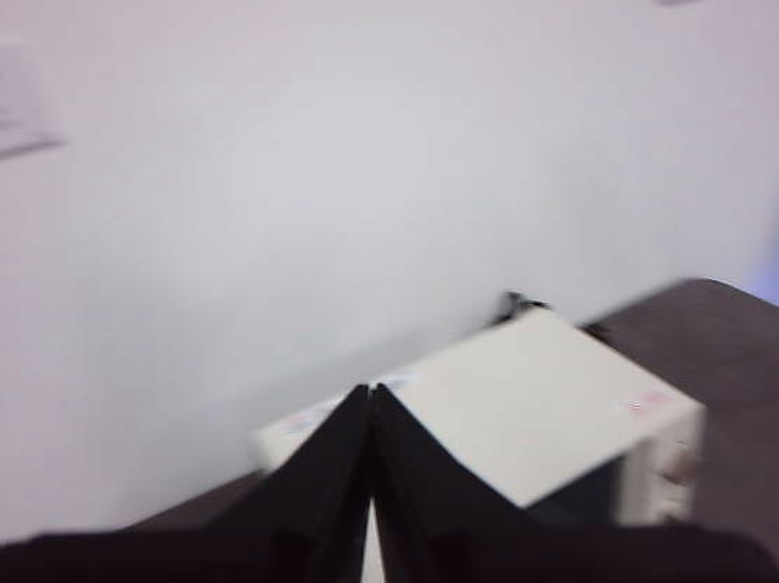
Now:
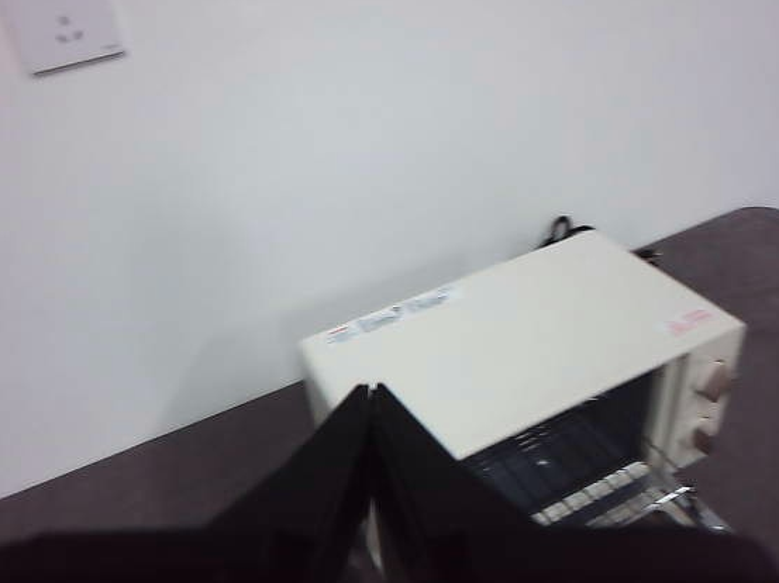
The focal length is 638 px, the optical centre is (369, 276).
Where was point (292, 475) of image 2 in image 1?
on the gripper
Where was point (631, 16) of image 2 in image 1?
[567, 102]
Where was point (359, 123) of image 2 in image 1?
[307, 206]
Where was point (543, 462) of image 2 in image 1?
hidden
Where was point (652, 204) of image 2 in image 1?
[599, 280]
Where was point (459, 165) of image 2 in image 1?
[409, 246]
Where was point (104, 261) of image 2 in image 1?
[34, 356]
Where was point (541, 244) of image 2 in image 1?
[493, 321]
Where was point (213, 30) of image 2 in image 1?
[155, 117]
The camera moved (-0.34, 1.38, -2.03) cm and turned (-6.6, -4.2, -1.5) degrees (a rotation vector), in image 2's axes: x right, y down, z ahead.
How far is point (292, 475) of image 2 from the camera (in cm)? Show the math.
In image 1: it moves with the camera, so can't triangulate
Estimated depth: about 9.2 cm
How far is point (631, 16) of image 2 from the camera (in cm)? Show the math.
In image 1: (567, 102)
Lens distortion: small
With the camera's turn undone = (567, 102) rotated by (6.6, 4.2, 1.5) degrees = (635, 20)
Parallax in x = 635 - 631 = 4 px, too small to triangulate
Estimated depth: about 82.4 cm
